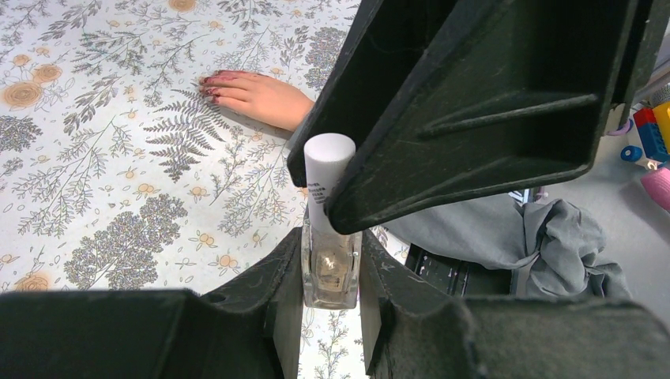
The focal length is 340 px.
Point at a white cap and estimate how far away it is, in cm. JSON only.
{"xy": [331, 146], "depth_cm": 9.9}
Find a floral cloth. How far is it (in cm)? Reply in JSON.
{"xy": [152, 200], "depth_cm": 39.2}
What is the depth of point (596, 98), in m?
0.089
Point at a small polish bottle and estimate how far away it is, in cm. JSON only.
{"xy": [329, 249], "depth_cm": 11.5}
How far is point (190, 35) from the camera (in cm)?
51.4
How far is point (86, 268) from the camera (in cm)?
34.7
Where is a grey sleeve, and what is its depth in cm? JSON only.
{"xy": [496, 233], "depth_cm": 40.6}
